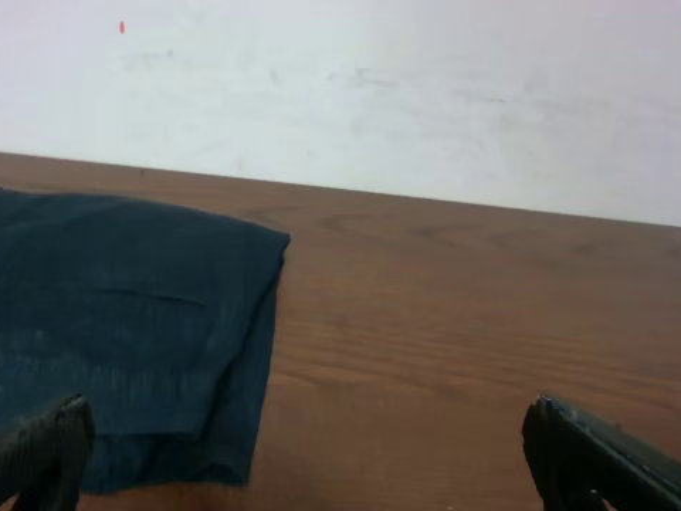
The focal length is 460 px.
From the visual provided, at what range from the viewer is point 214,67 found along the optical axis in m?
0.526

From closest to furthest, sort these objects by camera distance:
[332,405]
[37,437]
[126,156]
[37,437]
[332,405]
[126,156]

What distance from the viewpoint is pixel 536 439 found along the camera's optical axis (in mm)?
94

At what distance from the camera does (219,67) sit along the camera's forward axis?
52.6cm

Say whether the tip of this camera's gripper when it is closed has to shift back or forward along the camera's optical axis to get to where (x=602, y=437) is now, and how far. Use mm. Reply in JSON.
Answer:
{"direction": "back", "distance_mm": 17}

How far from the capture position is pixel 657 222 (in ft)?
2.227

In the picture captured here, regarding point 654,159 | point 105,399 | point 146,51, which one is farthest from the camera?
point 654,159

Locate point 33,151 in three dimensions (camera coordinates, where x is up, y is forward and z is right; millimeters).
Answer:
(134, 565, -395)

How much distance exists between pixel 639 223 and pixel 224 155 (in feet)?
1.921

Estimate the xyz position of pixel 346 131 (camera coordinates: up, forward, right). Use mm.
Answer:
(154, 575, 7)

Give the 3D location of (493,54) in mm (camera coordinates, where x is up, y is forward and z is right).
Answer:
(232, 541, 175)

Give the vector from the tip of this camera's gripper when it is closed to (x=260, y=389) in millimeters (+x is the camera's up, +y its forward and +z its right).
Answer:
(-55, 208, -47)

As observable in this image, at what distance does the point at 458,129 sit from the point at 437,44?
106 mm

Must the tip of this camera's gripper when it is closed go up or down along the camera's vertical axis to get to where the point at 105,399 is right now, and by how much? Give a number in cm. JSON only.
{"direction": "down", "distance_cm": 4.4}

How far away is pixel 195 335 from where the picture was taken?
29.2 cm

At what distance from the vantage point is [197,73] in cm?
52.8

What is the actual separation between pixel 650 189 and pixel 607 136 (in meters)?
0.112

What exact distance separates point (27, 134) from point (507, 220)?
2.038ft

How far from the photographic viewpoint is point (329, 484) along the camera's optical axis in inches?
10.14

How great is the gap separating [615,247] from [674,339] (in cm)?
18.1

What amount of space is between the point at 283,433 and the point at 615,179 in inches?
22.77

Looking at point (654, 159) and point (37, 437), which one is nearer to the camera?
point (37, 437)

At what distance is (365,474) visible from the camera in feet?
0.875

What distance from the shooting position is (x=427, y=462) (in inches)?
11.09

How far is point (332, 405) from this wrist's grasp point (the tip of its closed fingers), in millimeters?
221

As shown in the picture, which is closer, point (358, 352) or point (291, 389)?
point (291, 389)

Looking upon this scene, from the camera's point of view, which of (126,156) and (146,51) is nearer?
(146,51)
